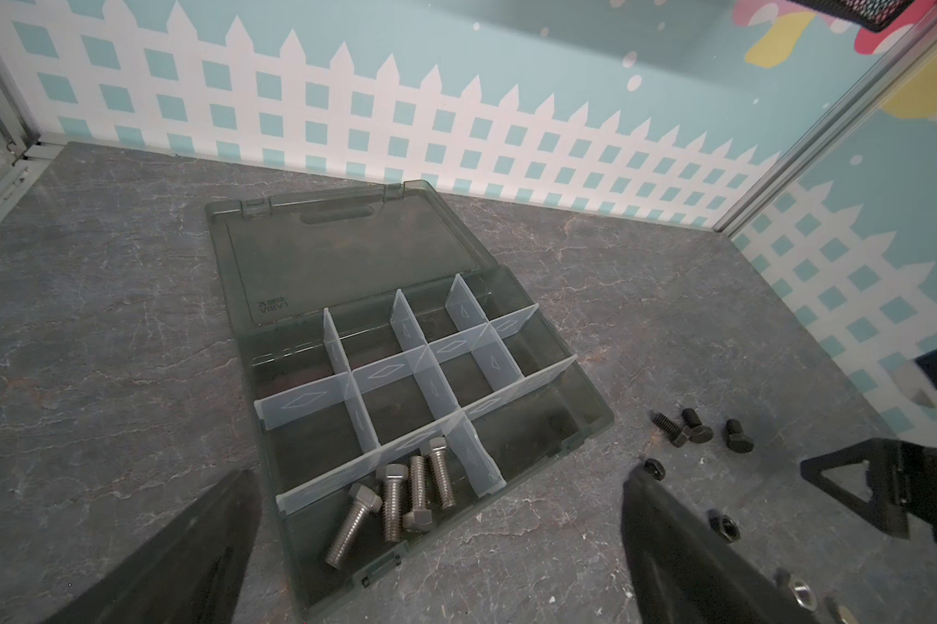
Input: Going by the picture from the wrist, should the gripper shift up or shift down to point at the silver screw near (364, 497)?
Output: down
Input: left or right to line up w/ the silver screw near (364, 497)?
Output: left
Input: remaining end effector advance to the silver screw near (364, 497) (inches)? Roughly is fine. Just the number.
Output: 5
